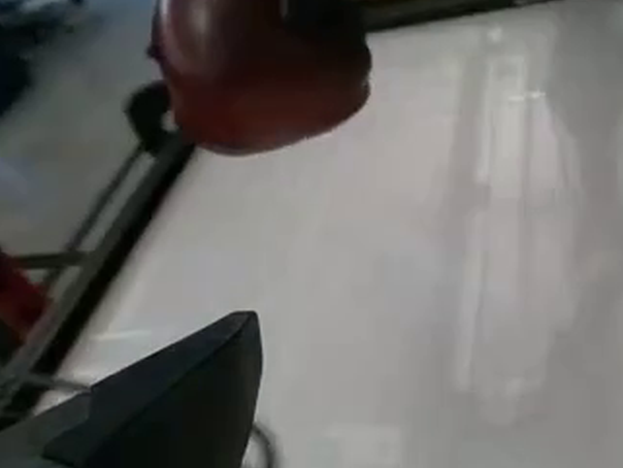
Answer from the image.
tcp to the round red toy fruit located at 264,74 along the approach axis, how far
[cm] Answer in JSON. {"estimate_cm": 8.9}
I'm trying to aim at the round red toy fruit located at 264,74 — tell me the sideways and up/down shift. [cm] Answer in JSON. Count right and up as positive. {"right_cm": -5.1, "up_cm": 3.6}
